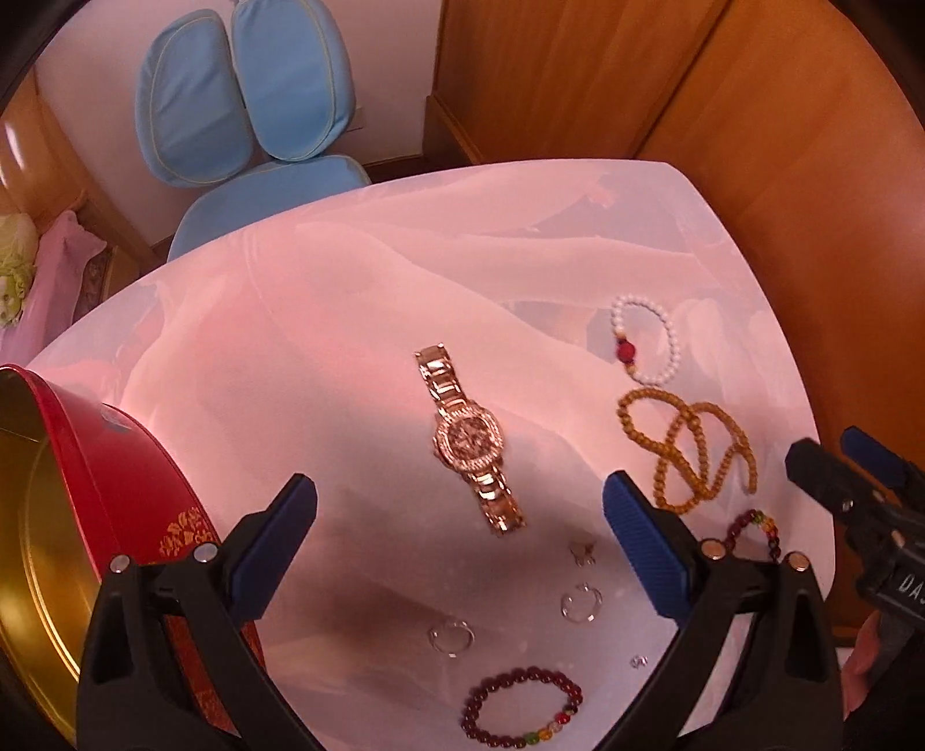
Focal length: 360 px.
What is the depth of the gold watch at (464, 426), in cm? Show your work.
Real size ≈ 9.4 cm
Edge pixels: (444, 346), (490, 526)
Size in pixels = sqrt((490 - 444)^2 + (526 - 346)^2) = 186 px
Depth = focal length * real size / size in pixels = 360 * 9.4 / 186 = 18.2 cm
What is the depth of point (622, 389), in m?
0.192
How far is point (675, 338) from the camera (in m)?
0.208
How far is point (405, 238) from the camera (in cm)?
20.0
